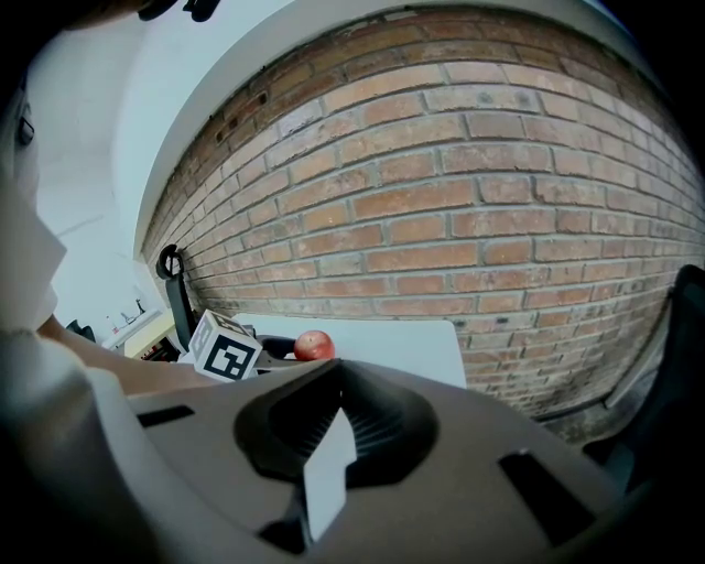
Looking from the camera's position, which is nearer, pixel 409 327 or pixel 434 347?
pixel 434 347

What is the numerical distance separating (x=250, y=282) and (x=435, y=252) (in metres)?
0.566

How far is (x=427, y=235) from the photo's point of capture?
295 millimetres

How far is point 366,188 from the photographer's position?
29.4 centimetres

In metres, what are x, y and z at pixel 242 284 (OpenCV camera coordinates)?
(-0.393, 0.013, 0.555)

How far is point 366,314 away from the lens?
1.396 ft

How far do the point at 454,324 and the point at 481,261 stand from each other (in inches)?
6.37

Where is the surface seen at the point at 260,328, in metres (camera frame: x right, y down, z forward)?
(-0.298, 0.160, 0.510)

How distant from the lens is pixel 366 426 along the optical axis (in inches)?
3.16

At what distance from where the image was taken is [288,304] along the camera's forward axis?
0.511 m

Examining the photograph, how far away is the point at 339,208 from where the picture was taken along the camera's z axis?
32.9 cm

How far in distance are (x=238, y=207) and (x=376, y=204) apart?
39.8 centimetres

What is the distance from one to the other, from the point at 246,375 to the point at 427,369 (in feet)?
0.945

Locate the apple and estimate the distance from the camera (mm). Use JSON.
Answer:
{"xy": [313, 346], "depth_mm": 286}

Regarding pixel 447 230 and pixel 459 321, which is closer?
pixel 447 230

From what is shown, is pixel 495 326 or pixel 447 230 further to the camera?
pixel 495 326

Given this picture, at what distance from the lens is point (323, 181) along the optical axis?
0.313 m

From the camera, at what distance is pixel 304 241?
39.2cm
